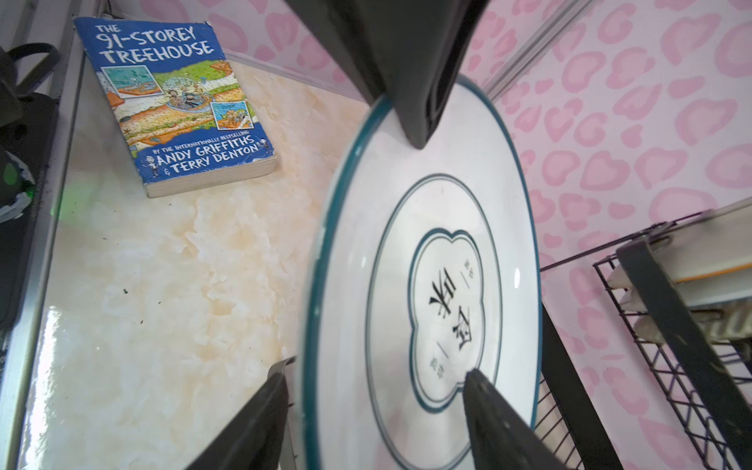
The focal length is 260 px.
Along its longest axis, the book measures 20.1 centimeters.
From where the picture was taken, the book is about 28.1 centimeters away.
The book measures 13.7 centimeters across.
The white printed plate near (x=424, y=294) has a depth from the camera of 11.9 centimeters.
